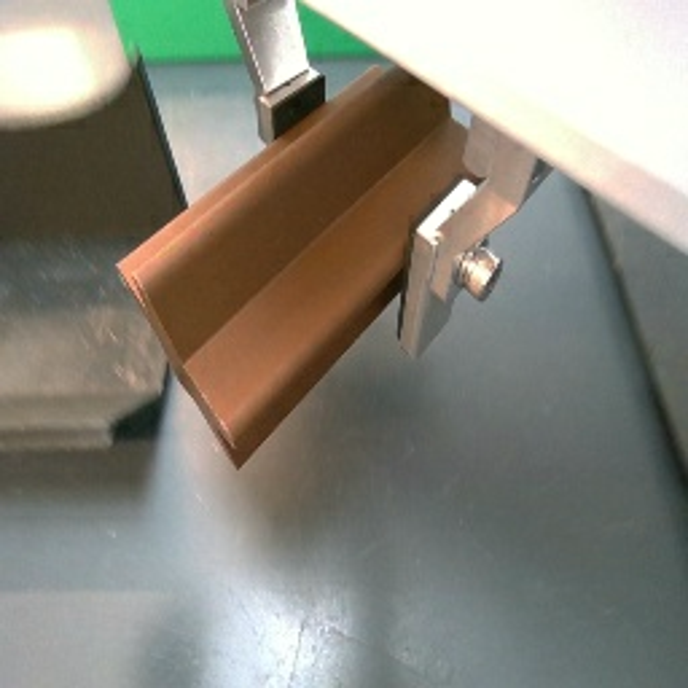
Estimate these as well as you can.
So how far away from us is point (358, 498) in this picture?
16.0 centimetres, roughly.
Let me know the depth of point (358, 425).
17.3 centimetres or so.
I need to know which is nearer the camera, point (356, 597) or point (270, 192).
It's point (270, 192).
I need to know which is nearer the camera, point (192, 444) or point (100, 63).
It's point (192, 444).
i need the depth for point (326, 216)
12.6 centimetres, roughly.
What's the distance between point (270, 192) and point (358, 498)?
That's roughly 9.3 centimetres.
